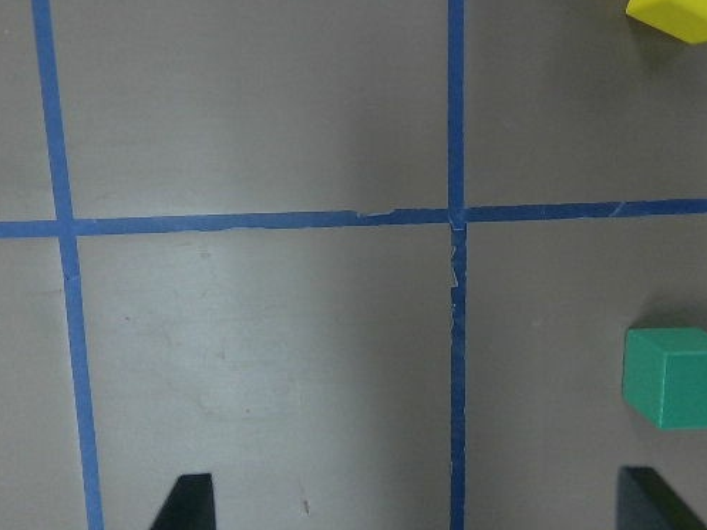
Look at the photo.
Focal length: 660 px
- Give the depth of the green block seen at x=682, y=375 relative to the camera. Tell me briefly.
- Roughly 39.3 cm from the viewpoint.
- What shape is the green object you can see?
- A cube
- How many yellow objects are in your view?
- One
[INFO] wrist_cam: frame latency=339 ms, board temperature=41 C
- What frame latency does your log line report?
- 339 ms
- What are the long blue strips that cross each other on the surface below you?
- Strips of tape
